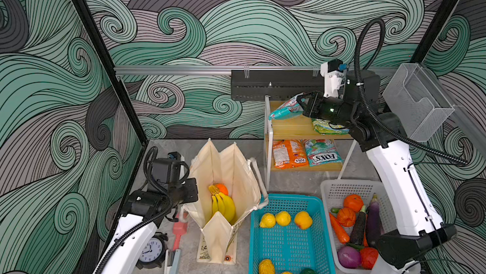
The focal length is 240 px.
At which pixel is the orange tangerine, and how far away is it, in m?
(221, 187), 0.982 m
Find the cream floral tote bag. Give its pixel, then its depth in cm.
(229, 184), 104.3 cm
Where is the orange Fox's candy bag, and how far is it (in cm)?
(287, 154), 93.6 cm
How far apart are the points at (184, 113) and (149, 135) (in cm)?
24.3
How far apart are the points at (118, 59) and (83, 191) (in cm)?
52.4
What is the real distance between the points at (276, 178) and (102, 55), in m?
0.85
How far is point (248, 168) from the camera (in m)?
0.78
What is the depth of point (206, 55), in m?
0.94
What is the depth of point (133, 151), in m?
1.19
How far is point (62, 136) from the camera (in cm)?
73.2
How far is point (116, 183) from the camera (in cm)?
103.4
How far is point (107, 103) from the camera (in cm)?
96.8
